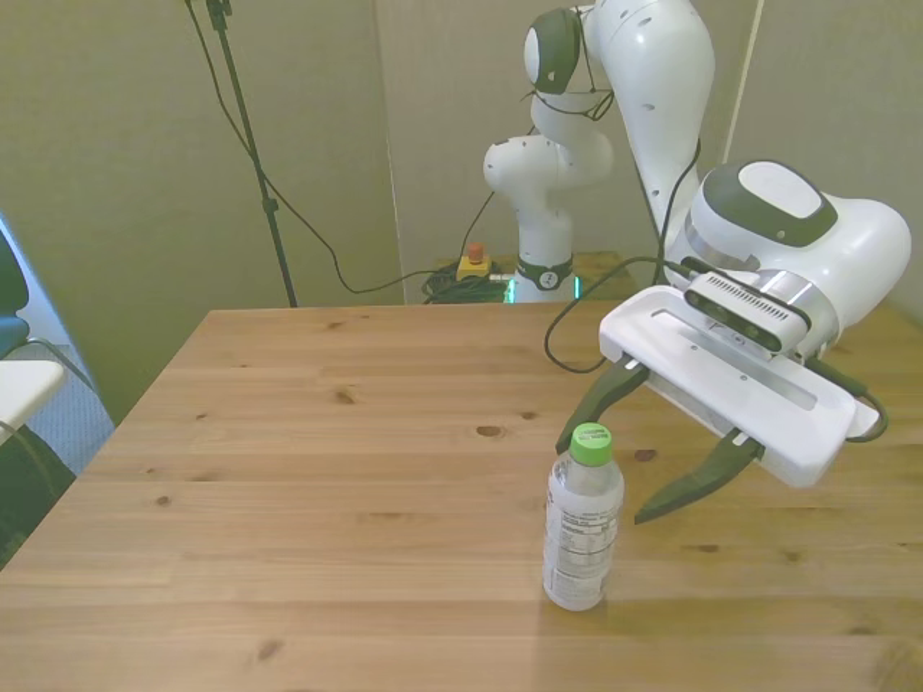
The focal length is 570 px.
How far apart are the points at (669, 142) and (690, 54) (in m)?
0.088
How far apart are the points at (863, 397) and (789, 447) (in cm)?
7.9
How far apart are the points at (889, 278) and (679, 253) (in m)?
0.165
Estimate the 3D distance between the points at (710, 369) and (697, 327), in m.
0.047
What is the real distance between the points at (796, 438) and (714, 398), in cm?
5.9
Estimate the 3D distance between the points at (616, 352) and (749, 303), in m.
0.109
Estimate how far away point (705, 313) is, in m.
0.464
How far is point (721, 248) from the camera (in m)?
0.496
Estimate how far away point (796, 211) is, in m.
0.459
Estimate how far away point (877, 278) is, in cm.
44.9
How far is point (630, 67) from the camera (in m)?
0.617
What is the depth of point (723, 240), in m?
0.489
